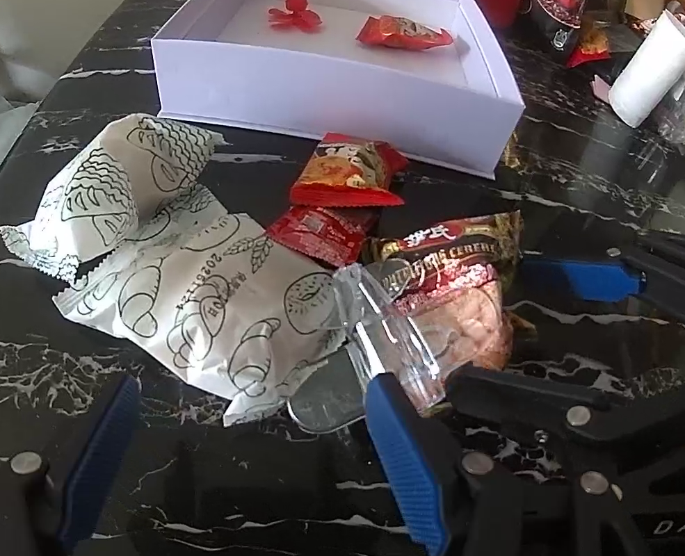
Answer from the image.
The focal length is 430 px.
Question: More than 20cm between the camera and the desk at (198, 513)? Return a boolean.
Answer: False

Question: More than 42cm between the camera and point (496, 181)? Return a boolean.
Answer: False

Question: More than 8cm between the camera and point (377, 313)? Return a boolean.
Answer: True

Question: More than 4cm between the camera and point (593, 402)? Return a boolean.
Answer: True

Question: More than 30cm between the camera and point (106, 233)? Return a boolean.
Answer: False

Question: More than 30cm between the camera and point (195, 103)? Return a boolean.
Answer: False

